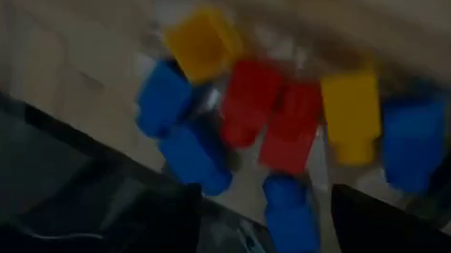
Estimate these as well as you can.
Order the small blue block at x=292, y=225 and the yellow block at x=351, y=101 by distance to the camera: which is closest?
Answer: yellow block
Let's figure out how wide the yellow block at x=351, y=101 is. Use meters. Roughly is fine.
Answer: 0.03
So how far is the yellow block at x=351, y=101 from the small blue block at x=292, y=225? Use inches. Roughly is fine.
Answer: 4
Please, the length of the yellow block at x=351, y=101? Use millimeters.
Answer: 60
